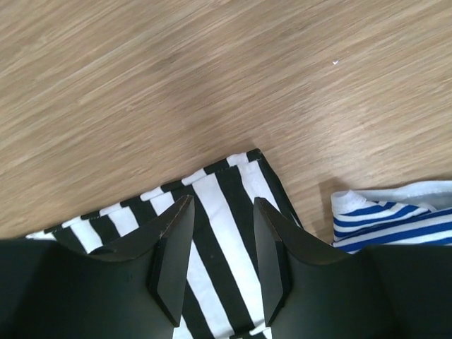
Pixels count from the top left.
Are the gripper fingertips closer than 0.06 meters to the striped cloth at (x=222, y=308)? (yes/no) No
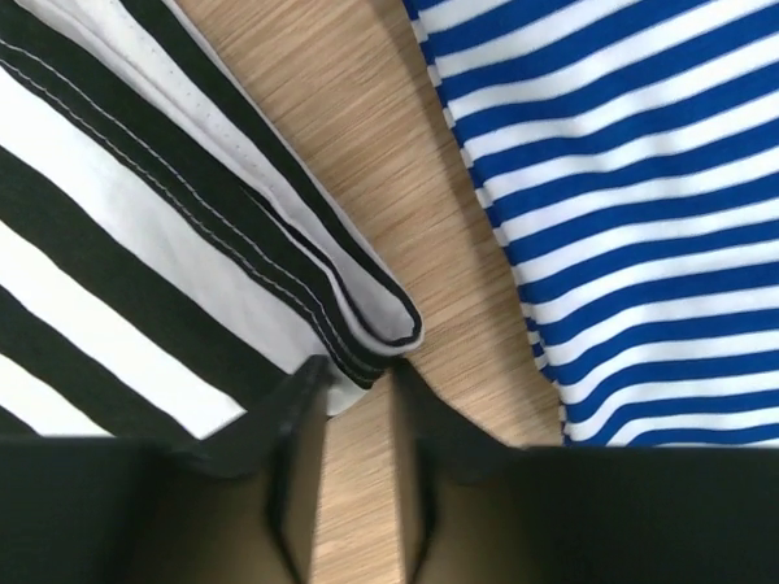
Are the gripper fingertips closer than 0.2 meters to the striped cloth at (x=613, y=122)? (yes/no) Yes
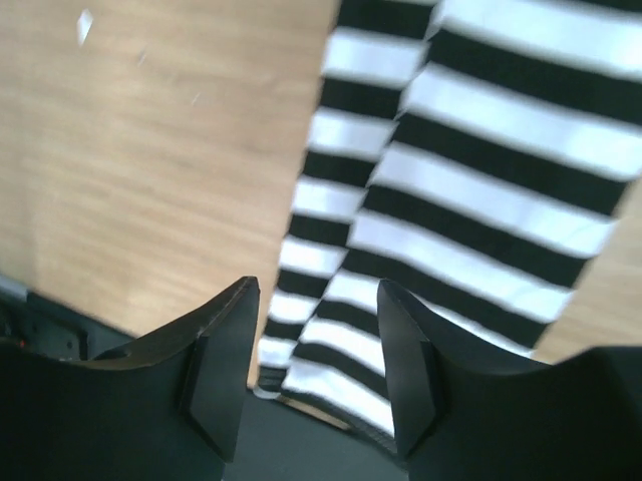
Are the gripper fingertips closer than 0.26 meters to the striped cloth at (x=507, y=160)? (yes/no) Yes
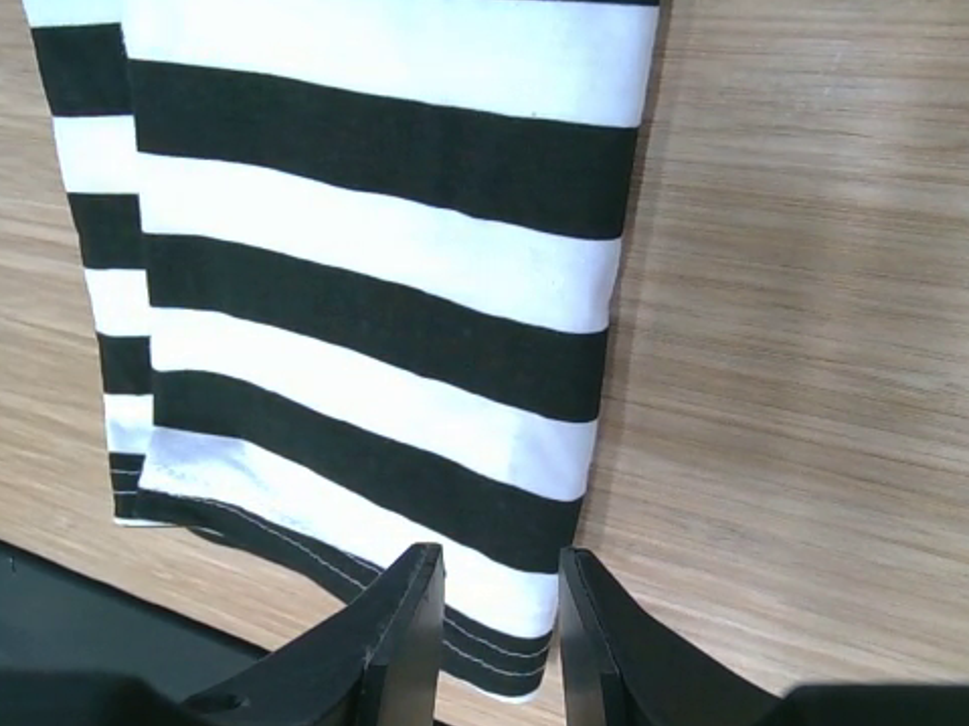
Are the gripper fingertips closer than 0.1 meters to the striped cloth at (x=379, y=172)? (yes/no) Yes
